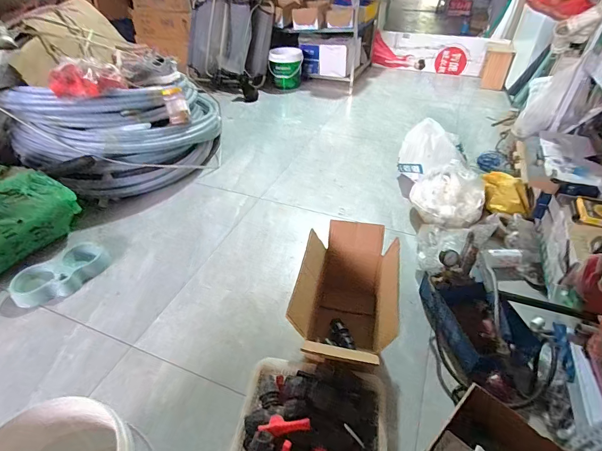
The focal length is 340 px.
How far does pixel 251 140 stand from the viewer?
2.127 metres

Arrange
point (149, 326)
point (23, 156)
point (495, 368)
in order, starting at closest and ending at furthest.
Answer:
point (495, 368) < point (149, 326) < point (23, 156)

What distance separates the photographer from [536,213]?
4.060ft

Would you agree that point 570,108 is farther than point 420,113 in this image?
No

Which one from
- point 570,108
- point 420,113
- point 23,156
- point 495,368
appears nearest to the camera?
point 495,368

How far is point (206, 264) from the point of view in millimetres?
1250

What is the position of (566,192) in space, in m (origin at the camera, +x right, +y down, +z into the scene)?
(0.893, -0.110, 1.138)

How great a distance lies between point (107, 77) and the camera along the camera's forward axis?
1445 mm

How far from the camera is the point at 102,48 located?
1.736m

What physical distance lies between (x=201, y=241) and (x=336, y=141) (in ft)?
3.660

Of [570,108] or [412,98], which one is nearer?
[570,108]

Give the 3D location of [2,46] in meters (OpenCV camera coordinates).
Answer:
(-1.320, -0.791, 1.493)

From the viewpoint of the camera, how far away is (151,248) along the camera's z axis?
132.1cm

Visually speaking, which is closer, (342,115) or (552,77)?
(552,77)

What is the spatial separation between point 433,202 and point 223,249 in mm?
850

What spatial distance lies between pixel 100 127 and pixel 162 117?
0.265 metres

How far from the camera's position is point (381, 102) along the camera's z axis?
8.585 ft

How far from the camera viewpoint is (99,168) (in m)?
1.467

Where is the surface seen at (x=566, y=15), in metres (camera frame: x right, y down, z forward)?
(0.909, -0.721, 1.158)

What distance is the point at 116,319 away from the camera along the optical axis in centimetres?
106.6

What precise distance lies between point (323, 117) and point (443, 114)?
836 millimetres

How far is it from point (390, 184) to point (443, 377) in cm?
97.9

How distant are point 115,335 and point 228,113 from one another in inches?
72.56
